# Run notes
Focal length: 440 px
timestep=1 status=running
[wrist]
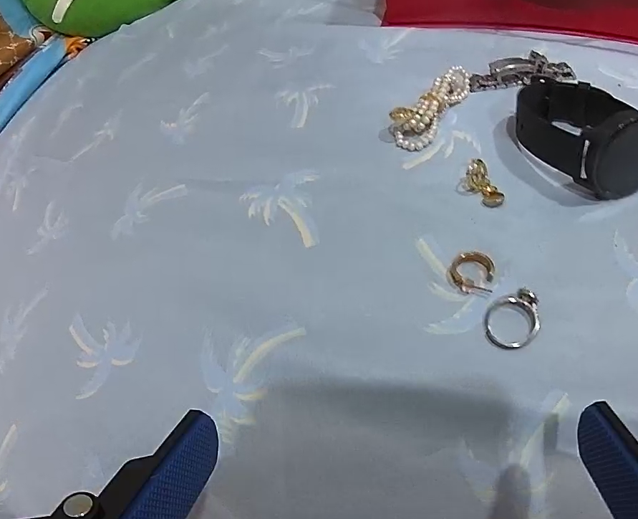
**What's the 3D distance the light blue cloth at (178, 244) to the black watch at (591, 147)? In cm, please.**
Approx. 20.1 cm.

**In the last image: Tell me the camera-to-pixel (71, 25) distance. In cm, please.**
Approx. 49.9 cm.

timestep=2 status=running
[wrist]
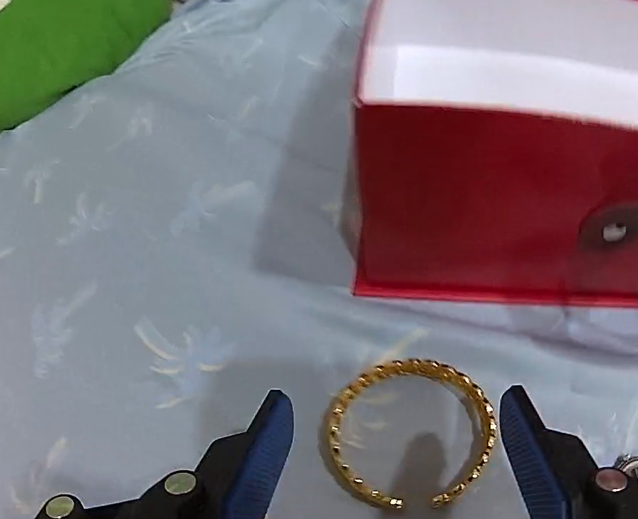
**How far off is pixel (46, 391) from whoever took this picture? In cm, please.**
Approx. 17.6 cm.

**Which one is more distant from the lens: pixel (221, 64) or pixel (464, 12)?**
Pixel (221, 64).

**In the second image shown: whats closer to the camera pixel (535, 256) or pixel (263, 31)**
Pixel (535, 256).

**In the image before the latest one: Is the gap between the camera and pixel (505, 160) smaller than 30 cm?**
Yes.

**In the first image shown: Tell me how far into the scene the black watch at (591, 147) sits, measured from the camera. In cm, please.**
Approx. 15.8 cm.

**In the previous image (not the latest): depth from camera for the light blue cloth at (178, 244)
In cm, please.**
Approx. 21.9 cm.

